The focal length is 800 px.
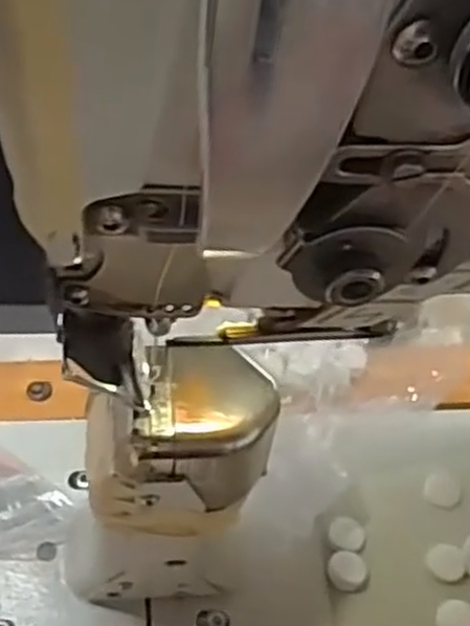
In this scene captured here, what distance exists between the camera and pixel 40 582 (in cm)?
41.9

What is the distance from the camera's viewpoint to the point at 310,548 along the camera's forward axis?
17.60 inches

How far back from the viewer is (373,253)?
0.580 ft

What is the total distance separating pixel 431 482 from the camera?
1.605ft

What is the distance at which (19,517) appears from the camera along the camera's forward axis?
431mm

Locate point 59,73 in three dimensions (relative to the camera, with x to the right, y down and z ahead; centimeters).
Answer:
(-3.1, -4.2, 14.0)

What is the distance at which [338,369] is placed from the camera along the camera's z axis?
1.702 feet

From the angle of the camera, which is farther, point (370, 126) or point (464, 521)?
point (464, 521)

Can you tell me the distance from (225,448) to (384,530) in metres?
0.200

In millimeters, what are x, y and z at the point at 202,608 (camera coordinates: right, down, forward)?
(-17, 159, 422)

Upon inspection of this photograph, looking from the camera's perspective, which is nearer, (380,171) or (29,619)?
(380,171)

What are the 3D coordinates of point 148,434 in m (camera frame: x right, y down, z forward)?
(-0.033, 0.046, 0.296)

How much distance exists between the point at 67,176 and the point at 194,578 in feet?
0.982

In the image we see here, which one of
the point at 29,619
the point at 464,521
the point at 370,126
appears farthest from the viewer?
the point at 464,521

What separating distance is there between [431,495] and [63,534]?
0.219m

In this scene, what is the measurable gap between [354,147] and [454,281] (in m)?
0.076

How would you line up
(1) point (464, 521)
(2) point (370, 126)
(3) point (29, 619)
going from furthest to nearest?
(1) point (464, 521), (3) point (29, 619), (2) point (370, 126)

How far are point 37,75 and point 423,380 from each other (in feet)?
1.411

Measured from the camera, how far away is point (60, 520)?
1.416 feet

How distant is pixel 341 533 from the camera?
456 mm

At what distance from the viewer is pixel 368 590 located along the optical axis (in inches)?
17.51

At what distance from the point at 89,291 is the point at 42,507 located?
0.824 feet

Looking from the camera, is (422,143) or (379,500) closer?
(422,143)
